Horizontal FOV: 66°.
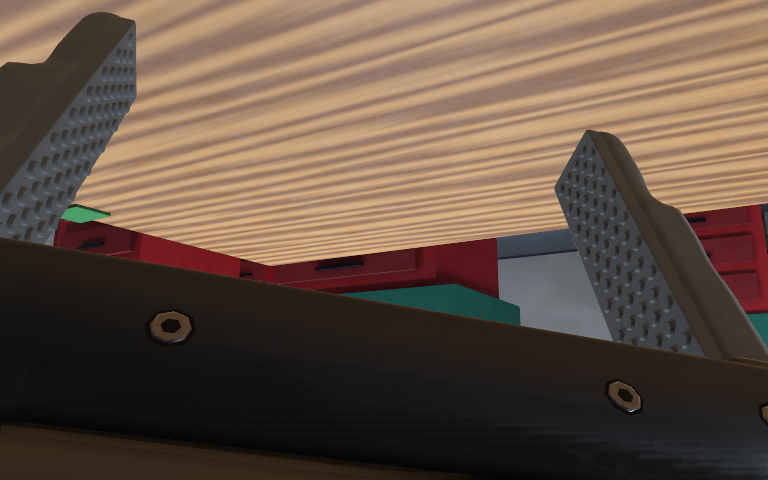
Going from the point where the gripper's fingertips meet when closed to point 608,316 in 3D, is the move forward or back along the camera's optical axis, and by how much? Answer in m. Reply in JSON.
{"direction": "back", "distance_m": 0.022}

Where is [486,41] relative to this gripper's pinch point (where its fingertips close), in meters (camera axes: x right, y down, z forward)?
(0.114, -0.180, 0.486)

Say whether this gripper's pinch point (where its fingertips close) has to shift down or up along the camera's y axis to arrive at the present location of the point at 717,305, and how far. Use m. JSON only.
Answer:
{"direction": "down", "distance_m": 0.044}

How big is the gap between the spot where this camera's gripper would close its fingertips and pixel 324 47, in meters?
0.533

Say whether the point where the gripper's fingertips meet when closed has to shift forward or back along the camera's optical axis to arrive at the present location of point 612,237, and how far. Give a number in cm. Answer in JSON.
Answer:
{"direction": "back", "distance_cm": 1.8}

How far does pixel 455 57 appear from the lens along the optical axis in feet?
2.185

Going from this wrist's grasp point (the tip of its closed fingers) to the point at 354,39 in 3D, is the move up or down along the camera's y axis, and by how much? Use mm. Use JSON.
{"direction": "up", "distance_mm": 182}

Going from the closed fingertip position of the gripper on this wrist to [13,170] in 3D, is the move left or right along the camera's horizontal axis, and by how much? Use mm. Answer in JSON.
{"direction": "left", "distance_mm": 51}

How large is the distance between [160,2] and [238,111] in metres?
0.234

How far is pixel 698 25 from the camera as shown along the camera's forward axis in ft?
1.983

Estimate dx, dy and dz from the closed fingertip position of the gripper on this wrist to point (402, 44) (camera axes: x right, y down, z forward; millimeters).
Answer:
(24, -179, 492)

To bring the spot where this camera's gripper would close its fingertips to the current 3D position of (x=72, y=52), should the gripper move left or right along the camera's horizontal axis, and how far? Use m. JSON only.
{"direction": "left", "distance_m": 0.056}

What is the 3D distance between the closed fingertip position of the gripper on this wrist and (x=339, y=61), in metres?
0.556

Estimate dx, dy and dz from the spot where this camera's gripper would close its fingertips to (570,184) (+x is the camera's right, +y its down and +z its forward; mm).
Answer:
(53, 17, 6)

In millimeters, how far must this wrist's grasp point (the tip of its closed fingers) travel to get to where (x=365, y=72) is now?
574

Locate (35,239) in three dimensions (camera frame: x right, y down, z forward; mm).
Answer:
(-59, 0, 100)

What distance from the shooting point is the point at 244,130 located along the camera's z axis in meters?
0.860

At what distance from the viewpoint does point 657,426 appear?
0.066 meters

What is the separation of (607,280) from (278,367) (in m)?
0.093

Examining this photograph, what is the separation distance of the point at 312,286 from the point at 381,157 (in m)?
2.049
